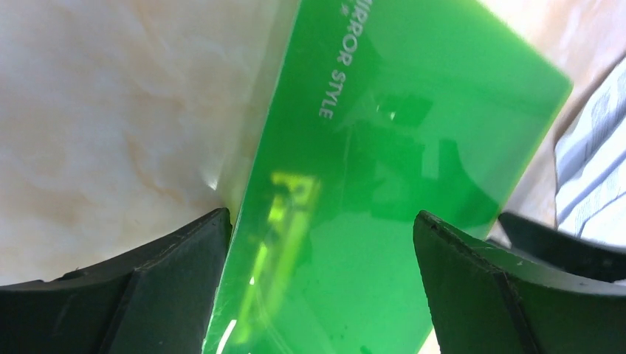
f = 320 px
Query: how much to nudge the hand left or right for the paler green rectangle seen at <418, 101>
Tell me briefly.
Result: 56 millimetres to the right, approximately.
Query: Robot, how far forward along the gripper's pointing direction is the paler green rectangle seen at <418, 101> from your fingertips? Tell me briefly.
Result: Looks like 67 millimetres.
